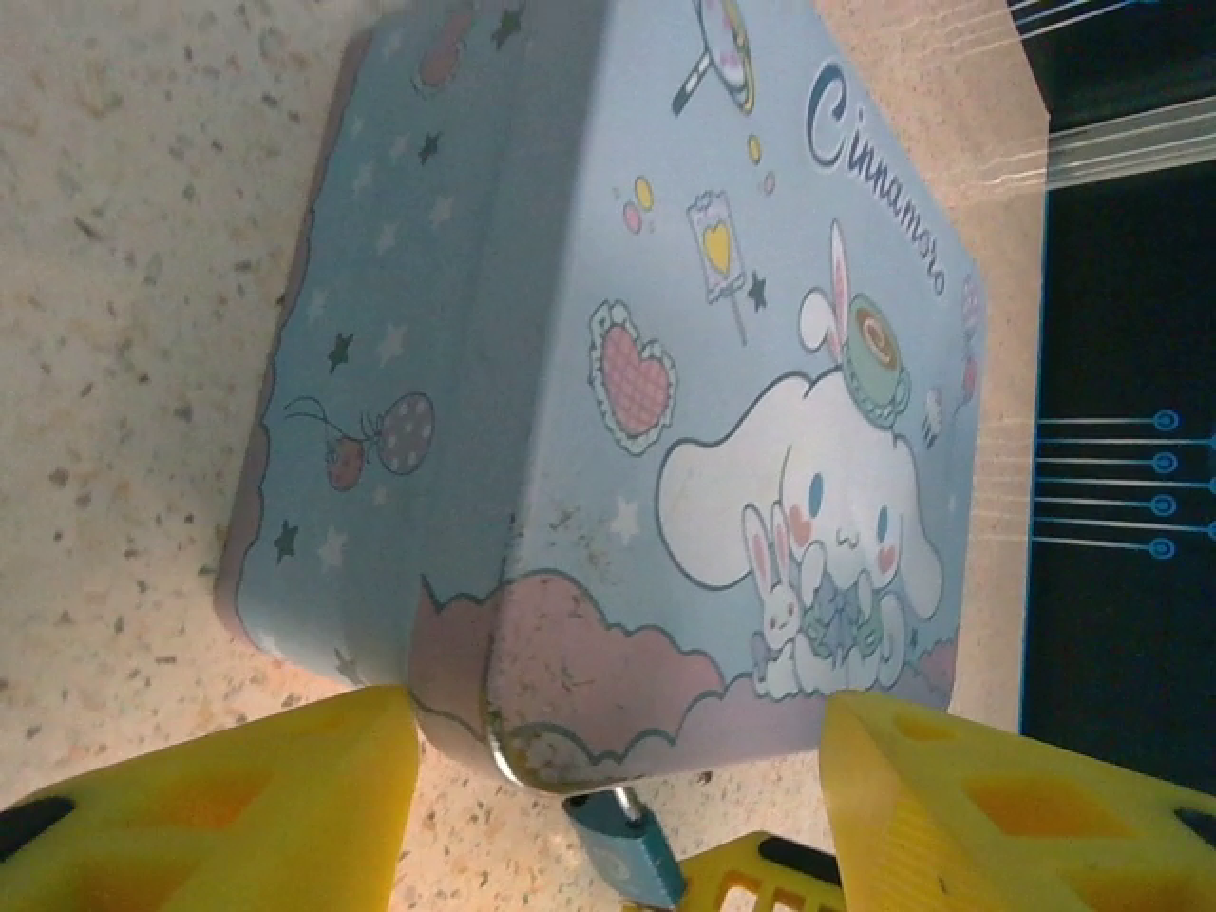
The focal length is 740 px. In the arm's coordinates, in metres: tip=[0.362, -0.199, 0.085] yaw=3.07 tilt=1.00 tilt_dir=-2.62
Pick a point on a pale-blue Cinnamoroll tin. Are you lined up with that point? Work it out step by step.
Pale-blue Cinnamoroll tin: at (627, 380)
Where the gripper would land if it went straight down: (617, 726)
Offset right in the picture ≈ 0.001 m
Offset up in the picture ≈ 0.044 m
Picture right, in the arm's axes = (cos(yaw), sin(yaw)) = (cos(3.07), sin(3.07)) = (-0.997, 0.072)
Picture up, in the arm's axes = (-sin(yaw), cos(yaw)) = (-0.072, -0.997)
Move = offset right × picture right + offset up × picture up = 0.001 × (-0.997, 0.072) + 0.044 × (-0.072, -0.997) = (-0.004, -0.044) m
New position = tip + move = (0.362, -0.199) + (-0.004, -0.044) = (0.358, -0.243) m
Length of the move = √((-0.004)² + (-0.044)²) = 0.044 m
Lined up (within 0.02 m)? 0.044 ≥ 0.02, so no
